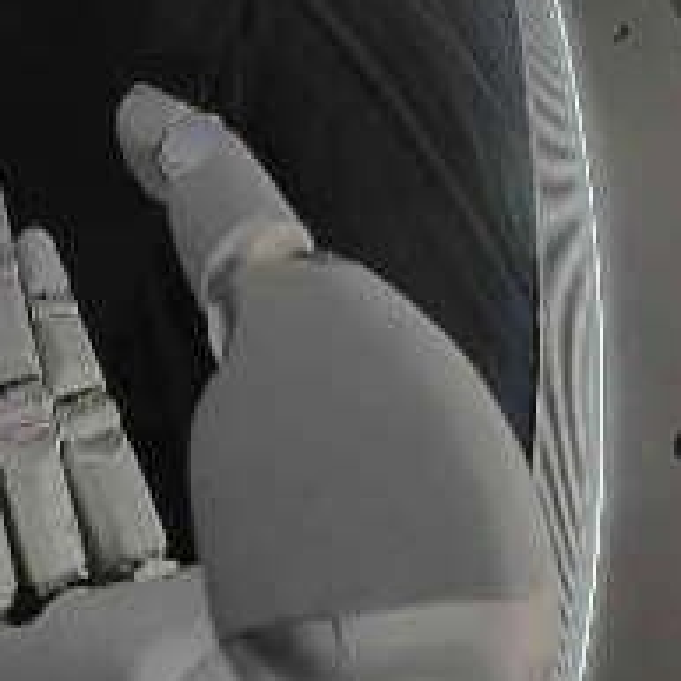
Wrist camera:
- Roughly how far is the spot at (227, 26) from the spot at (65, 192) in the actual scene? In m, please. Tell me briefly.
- The 3D distance between the spot at (227, 26) and the spot at (65, 192) comes to 0.390 m.
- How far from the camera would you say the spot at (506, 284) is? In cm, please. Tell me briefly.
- The distance from the camera to the spot at (506, 284) is 129.8 cm.
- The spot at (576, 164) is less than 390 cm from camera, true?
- Yes
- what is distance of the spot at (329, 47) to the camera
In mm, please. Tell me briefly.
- Seen from the camera, the spot at (329, 47) lies at a depth of 901 mm.
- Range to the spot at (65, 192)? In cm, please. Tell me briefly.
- The range from the camera to the spot at (65, 192) is 47.9 cm.
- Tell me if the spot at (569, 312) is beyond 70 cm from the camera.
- Yes
